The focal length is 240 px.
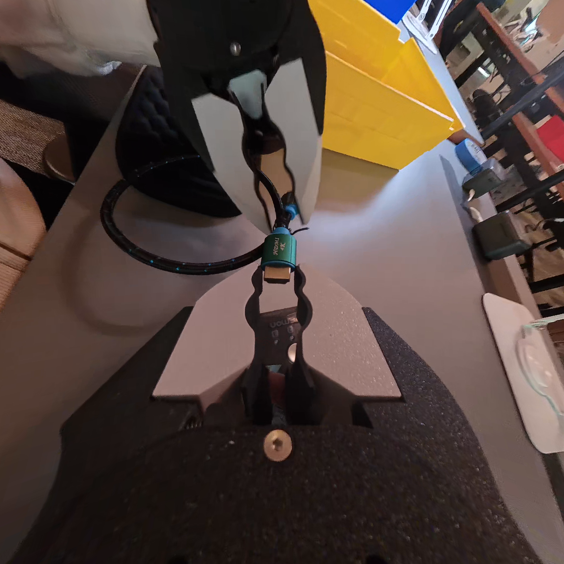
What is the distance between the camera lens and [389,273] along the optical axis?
0.312 m

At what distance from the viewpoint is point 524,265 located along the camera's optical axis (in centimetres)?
233.5

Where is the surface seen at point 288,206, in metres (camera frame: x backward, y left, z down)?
(-0.166, -0.004, -0.053)

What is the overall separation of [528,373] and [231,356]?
1.622 ft

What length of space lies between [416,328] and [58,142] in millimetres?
1267

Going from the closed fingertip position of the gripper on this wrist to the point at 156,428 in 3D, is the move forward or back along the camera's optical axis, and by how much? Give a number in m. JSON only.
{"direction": "back", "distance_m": 0.089}

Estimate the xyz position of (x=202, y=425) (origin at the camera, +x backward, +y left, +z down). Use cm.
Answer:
(-6.4, 2.2, 3.9)

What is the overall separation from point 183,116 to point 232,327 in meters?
0.137

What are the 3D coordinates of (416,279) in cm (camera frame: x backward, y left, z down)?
(-33.4, -19.0, -0.4)

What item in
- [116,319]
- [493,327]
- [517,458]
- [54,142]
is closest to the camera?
[116,319]

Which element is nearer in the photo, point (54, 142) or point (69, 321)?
point (69, 321)

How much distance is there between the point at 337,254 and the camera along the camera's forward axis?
28.0 centimetres

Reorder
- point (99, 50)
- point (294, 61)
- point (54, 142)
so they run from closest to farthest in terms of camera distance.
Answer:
point (294, 61) → point (99, 50) → point (54, 142)

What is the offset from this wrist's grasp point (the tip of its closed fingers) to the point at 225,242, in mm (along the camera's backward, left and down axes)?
(-75, 51, -29)

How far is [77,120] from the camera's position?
0.248 m

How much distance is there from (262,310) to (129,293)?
0.102 meters

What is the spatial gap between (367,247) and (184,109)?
9.71 inches

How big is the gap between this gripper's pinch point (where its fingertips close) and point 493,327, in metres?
0.411

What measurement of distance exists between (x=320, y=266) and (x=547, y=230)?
4.318 metres

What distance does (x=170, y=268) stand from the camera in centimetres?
13.6

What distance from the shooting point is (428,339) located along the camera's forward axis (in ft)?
0.977

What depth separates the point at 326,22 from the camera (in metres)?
0.361

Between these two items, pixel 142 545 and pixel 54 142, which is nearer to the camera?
pixel 142 545

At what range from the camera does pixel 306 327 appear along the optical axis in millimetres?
86

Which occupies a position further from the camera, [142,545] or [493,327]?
[493,327]

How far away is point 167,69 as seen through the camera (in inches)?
5.35

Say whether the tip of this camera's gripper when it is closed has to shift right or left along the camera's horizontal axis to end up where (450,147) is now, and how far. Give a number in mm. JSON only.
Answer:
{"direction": "right", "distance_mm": 443}
